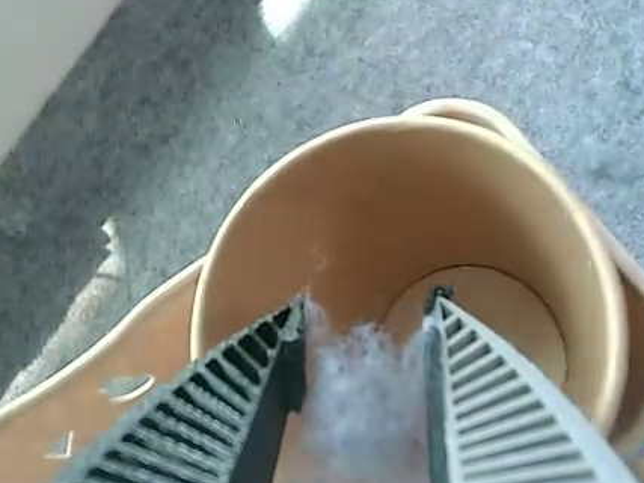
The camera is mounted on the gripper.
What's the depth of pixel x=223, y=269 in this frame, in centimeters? Roughly 13.8 cm
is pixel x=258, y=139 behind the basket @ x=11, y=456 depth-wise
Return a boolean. True
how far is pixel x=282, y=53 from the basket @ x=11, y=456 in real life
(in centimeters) Roughly 25.2 cm
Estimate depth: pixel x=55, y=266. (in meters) Roughly 0.365 m
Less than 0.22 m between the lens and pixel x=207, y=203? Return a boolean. False
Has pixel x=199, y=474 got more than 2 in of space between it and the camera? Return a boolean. True
